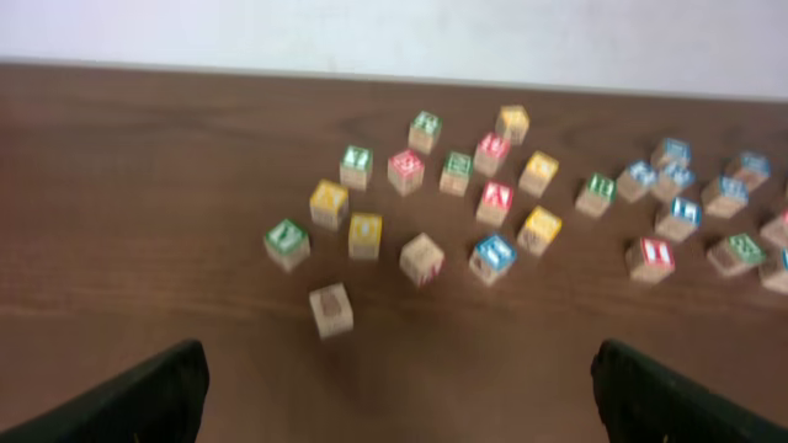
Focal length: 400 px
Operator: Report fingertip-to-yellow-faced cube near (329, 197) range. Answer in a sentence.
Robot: From the end effector fingertips to the yellow-faced cube near (329, 197) it is 32.0cm.
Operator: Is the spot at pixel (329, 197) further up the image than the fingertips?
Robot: Yes.
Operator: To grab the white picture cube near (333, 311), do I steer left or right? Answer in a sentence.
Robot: To line up with the white picture cube near (333, 311), the gripper must shift left.
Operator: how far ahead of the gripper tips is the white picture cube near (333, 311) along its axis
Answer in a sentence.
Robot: Looking down the gripper's axis, the fingertips are behind the white picture cube near (333, 311) by 19.8cm.
